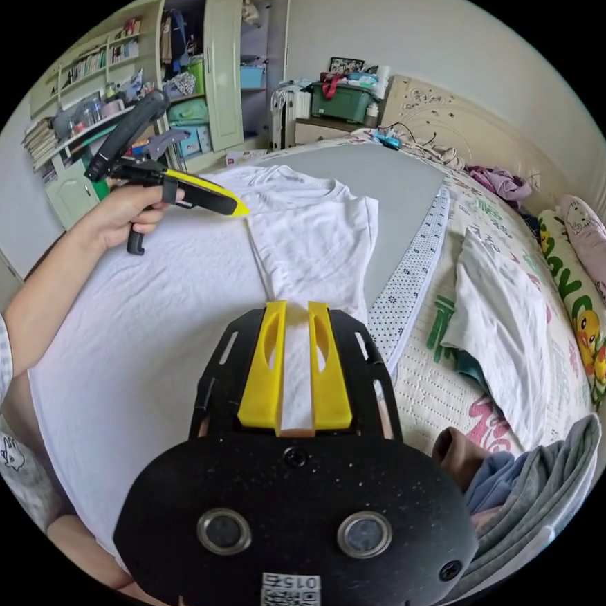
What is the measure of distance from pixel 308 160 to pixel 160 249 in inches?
18.66

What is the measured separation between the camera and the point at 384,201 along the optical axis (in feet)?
1.158

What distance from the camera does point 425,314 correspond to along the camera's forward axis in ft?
0.711

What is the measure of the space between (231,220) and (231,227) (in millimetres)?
20

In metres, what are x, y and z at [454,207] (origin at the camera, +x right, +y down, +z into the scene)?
(0.450, -0.285, 0.435)

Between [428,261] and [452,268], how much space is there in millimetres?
56

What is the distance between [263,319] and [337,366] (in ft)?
0.147

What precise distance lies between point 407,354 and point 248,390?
0.598 ft

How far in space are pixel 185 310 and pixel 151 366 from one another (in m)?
0.066

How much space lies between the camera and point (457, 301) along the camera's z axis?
20.4 cm

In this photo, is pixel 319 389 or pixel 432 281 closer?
pixel 319 389

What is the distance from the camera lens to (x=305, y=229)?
260mm

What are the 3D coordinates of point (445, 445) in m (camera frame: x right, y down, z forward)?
(0.127, 0.123, 0.115)

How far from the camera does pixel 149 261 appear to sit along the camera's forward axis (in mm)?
218

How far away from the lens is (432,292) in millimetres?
237

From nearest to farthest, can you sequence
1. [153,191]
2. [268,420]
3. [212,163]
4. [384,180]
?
[268,420] < [153,191] < [384,180] < [212,163]

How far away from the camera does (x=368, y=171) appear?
465mm

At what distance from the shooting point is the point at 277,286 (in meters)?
0.203

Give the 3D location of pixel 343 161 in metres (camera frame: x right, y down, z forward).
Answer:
(0.126, -0.431, 0.498)

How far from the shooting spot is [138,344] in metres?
0.157

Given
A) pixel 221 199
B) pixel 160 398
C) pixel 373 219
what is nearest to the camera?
pixel 160 398

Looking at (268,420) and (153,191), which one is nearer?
(268,420)

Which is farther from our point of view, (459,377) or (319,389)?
(459,377)
